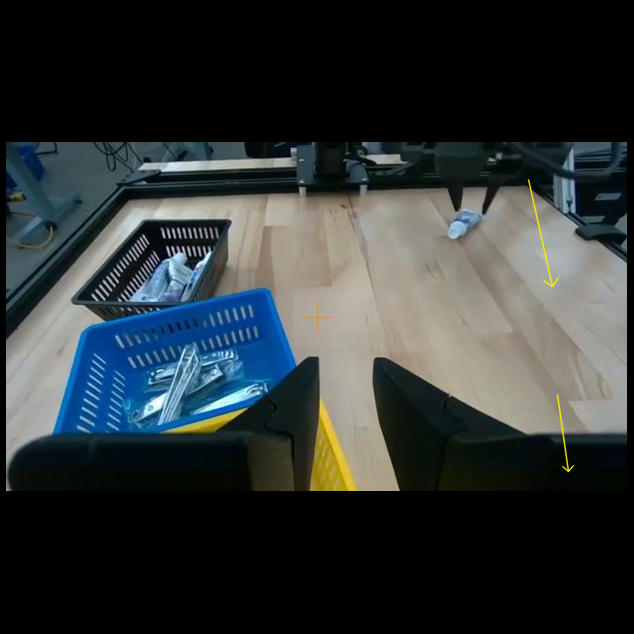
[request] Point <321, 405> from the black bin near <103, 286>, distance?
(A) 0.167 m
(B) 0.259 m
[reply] (B) 0.259 m
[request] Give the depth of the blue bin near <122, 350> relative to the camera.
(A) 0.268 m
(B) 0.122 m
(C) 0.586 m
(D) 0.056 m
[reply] (A) 0.268 m
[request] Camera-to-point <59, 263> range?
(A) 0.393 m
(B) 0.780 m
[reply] (A) 0.393 m
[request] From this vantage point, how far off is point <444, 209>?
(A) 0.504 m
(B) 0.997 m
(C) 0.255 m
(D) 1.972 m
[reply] (A) 0.504 m
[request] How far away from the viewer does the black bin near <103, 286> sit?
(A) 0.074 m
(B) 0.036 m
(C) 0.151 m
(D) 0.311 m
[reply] (D) 0.311 m
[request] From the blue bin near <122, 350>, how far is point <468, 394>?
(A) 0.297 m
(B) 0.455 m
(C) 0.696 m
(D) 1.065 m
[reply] (A) 0.297 m
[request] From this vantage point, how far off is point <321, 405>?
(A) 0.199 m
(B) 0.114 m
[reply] (A) 0.199 m
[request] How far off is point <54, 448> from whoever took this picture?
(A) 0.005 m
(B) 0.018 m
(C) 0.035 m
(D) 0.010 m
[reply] (C) 0.035 m
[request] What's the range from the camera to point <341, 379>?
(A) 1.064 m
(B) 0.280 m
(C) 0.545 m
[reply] (B) 0.280 m
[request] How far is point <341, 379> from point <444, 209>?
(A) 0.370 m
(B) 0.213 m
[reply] (A) 0.370 m
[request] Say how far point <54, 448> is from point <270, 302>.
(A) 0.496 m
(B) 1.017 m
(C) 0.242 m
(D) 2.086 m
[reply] (C) 0.242 m
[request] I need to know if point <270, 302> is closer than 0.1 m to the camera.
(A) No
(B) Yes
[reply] (A) No
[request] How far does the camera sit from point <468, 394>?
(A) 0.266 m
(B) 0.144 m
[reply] (A) 0.266 m
